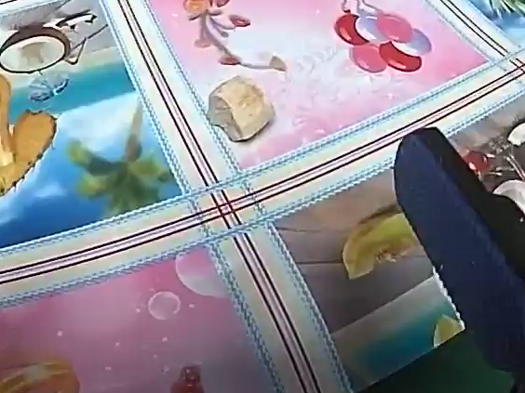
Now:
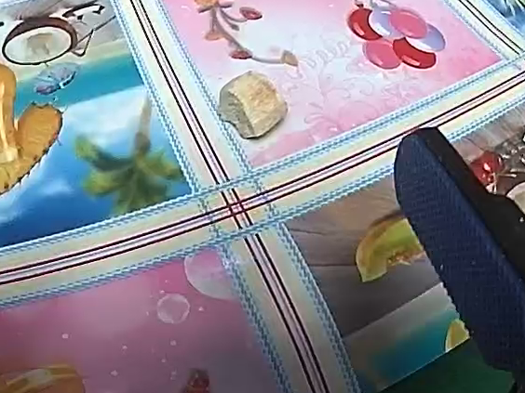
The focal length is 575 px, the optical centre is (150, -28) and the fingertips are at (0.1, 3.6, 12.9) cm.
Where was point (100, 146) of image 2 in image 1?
[93, 150]
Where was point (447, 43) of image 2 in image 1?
[433, 46]
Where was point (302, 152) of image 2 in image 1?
[290, 154]
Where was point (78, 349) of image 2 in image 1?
[73, 347]
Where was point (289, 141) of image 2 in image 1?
[276, 143]
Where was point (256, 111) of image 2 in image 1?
[244, 115]
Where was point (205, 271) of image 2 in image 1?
[195, 270]
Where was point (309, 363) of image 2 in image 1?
[298, 359]
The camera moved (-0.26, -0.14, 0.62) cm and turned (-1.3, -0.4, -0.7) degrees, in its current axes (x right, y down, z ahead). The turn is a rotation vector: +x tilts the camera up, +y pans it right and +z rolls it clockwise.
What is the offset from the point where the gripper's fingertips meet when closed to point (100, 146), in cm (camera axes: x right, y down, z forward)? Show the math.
Same point in image 1: (93, 150)
Lens distortion: too large to triangulate
Depth ≈ 19.5 cm
Right of the camera ≈ -1.8 cm
Down from the camera ≈ 6.1 cm
Offset = (right, down, depth) − fingertips = (-1.8, 6.1, 19.5) − (0.1, 3.6, 12.9) = (-1.9, 2.5, 6.6) cm
If I closed now, would that point be between the fingertips? no
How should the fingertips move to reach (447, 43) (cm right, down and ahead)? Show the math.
Same point in image 1: (433, 46)
Lens distortion: too large to triangulate
Depth ≈ 21.5 cm
Right of the camera ≈ 12.3 cm
Down from the camera ≈ 3.0 cm
Offset = (right, down, depth) − fingertips = (12.3, 3.0, 21.5) − (0.1, 3.6, 12.9) = (12.2, -0.6, 8.6) cm
If I closed now, would that point be between the fingertips? no
